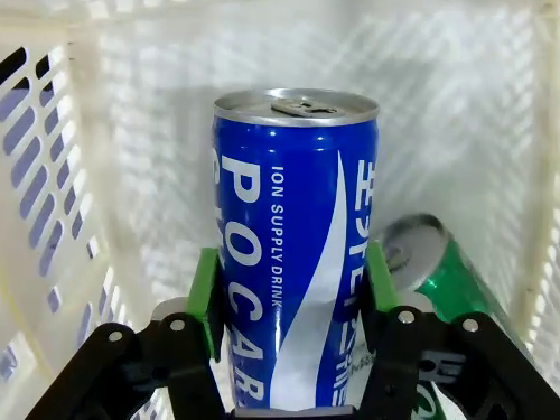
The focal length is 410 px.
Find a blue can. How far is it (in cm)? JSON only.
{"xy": [295, 150], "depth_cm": 10.4}
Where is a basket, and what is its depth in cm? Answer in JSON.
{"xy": [478, 6], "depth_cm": 17.2}
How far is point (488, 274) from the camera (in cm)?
21.4
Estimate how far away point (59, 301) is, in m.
0.13
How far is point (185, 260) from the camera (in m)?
0.20
